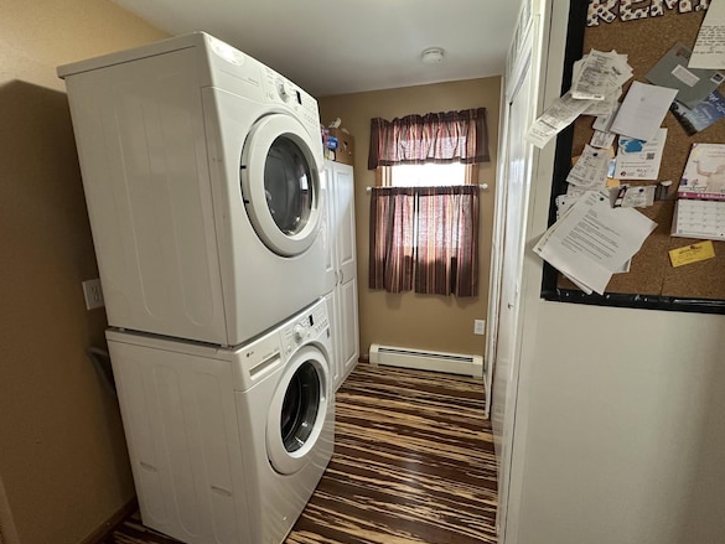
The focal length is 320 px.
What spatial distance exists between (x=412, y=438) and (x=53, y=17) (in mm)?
2525

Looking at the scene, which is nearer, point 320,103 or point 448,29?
point 448,29

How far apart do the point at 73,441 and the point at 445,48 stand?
2.58 meters

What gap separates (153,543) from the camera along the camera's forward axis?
139 cm

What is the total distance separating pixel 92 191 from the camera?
3.66 feet

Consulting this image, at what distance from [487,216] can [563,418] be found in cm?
165

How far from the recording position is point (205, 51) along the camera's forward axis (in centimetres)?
86

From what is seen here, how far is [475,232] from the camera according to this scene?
7.71 feet

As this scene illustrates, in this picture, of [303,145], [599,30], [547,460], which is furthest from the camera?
[303,145]

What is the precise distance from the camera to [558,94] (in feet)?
2.67

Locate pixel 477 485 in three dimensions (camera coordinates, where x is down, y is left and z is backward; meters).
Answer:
(1.07, -0.58, -1.61)

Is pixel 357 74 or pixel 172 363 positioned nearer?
pixel 172 363

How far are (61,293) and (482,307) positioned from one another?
245cm

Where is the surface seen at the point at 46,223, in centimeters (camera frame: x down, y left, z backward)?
(-18, 115, -118)

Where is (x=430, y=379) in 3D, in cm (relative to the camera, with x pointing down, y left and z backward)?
(86, -55, -255)

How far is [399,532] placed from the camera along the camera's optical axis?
4.58 ft

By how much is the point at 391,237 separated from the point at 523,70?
1463 millimetres

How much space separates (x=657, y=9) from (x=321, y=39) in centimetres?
147

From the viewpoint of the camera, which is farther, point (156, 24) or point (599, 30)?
point (156, 24)

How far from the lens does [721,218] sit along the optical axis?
0.77 metres

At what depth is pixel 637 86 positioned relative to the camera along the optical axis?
767 millimetres

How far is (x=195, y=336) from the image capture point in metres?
1.09

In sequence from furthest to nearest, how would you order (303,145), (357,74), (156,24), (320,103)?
(320,103) → (357,74) → (156,24) → (303,145)
